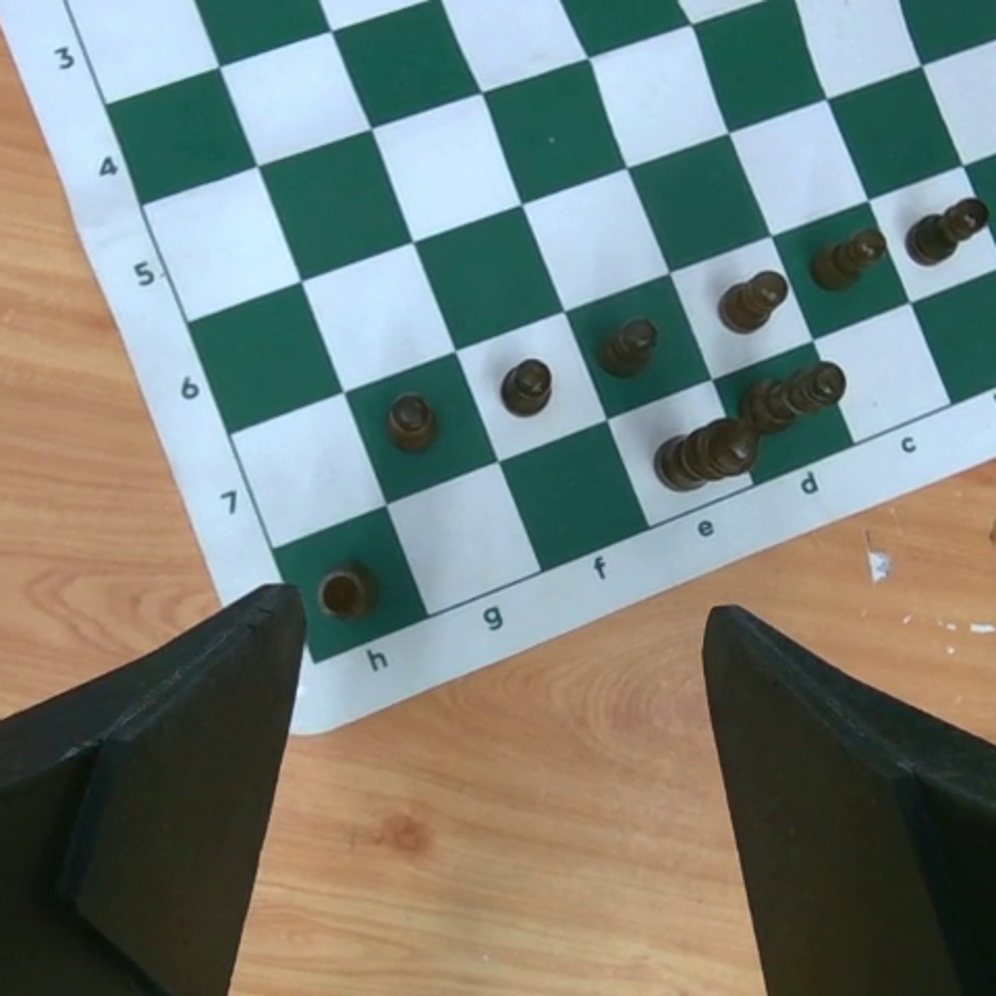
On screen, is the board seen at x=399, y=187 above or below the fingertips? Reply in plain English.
The board seen at x=399, y=187 appears above the fingertips in the camera image.
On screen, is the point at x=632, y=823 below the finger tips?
Yes.
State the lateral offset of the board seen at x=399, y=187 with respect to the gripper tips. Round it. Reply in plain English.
The lateral offset of the board from the gripper fingertips is 4 cm left.
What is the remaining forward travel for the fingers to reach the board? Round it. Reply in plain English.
The forward distance from the fingertips along the tool axis to the board is 18 cm.
